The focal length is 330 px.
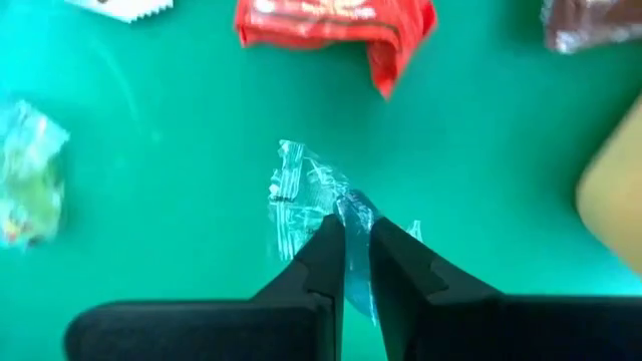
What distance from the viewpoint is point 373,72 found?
0.128m

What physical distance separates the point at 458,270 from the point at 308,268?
0.031 metres

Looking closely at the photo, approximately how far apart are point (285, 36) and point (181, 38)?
0.156 feet

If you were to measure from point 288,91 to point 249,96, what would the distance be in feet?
0.057

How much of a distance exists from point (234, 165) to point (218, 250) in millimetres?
46

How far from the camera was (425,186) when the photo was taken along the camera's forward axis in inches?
5.99

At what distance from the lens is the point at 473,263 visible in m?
0.164

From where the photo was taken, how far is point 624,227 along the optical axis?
0.119 meters

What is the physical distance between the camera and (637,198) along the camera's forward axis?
116 millimetres

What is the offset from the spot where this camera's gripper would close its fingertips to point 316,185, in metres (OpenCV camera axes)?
(-0.012, -0.016, 0.043)

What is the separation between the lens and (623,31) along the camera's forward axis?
11.8 cm

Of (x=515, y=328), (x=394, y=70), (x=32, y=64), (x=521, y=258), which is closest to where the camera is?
(x=515, y=328)

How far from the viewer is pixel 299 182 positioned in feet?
0.499

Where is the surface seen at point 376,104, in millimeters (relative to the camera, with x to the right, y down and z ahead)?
(25, -33, 141)

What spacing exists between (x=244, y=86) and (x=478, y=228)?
12.9 centimetres

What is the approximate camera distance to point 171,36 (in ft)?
0.442

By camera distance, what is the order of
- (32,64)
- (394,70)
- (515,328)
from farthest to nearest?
(32,64)
(394,70)
(515,328)

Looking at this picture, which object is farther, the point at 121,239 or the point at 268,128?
the point at 121,239

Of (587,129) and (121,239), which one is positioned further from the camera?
(121,239)

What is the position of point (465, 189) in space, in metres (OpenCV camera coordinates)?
(0.069, 0.004, 0.152)

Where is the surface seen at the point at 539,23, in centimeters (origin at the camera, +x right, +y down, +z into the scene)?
(8.9, -6.3, 12.9)

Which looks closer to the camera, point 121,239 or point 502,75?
point 502,75

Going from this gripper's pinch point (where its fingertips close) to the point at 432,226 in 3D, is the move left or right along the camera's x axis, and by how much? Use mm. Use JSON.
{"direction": "right", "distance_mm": 45}

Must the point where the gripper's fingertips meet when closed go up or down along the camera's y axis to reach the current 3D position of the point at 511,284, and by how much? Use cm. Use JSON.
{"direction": "down", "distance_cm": 3.6}

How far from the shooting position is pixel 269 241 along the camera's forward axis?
16.4 cm

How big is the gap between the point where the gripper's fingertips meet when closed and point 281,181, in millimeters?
55

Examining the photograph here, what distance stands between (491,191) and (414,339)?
0.110m
